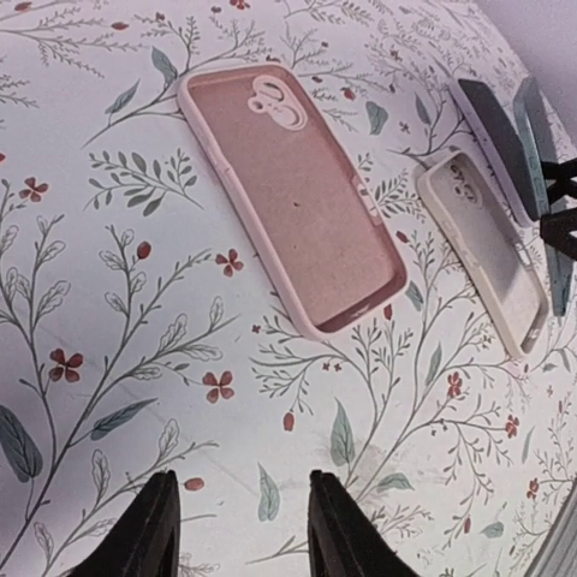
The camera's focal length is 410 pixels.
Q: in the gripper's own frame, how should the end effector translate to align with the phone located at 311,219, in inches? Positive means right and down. [1.3, -1.1]
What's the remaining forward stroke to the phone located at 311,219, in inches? 5.3
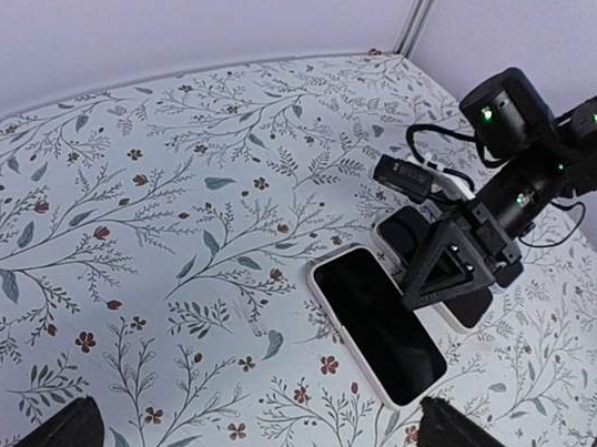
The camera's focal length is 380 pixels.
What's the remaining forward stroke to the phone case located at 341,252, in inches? 10.2
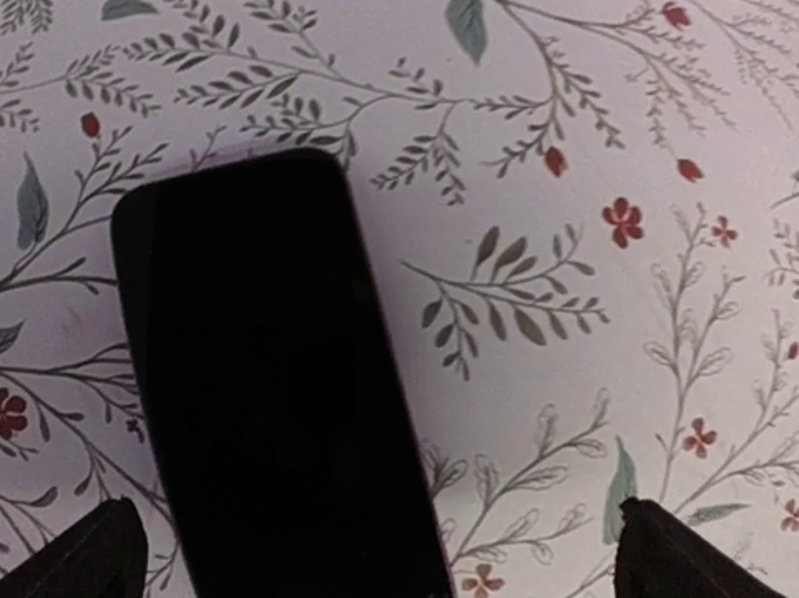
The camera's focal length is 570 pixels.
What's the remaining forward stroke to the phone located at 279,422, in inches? 1.9
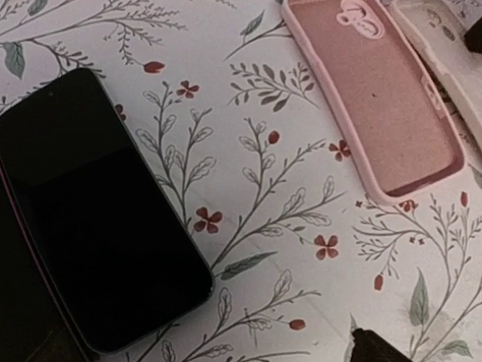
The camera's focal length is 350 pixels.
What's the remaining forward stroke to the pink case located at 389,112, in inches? 4.9
